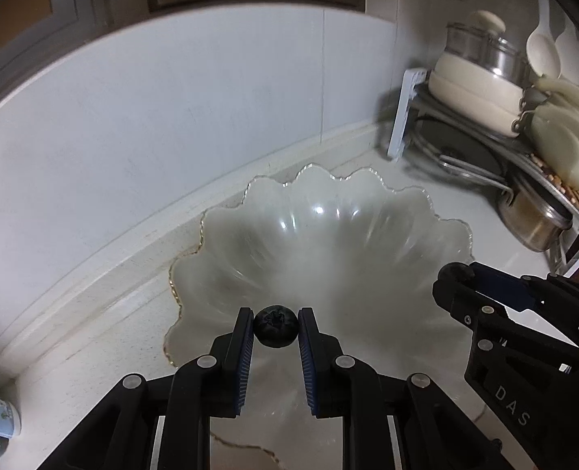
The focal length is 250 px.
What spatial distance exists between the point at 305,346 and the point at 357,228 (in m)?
0.197

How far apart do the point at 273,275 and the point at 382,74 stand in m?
0.374

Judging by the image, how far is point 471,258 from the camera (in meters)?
0.200

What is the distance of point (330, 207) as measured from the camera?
269mm

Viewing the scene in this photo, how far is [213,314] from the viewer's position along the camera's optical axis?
0.634ft

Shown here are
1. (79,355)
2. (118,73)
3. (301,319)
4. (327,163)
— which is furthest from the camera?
(327,163)

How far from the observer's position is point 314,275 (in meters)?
0.249

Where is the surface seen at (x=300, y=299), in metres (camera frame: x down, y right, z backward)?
(0.062, 0.011, -0.232)

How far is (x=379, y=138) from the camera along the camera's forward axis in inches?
16.81

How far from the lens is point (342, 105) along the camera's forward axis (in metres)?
0.331

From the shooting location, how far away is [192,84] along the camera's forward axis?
0.598ft

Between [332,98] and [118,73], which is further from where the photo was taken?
[332,98]

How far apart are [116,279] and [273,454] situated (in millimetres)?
231

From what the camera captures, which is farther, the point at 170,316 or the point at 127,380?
the point at 170,316

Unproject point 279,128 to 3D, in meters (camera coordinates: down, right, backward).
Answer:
(-0.130, -0.010, -0.287)

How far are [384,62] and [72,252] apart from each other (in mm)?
507

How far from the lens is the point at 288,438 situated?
15.5cm

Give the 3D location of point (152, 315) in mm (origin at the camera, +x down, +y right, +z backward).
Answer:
(84, -145, -227)

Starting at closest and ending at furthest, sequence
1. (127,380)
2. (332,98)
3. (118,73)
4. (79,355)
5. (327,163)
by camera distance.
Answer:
(127,380) → (118,73) → (79,355) → (332,98) → (327,163)

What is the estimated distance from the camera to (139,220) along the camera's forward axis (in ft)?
0.744

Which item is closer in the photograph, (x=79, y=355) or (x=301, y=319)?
(x=301, y=319)

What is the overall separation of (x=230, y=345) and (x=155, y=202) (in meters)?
0.199

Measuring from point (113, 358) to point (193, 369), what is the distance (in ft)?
0.702
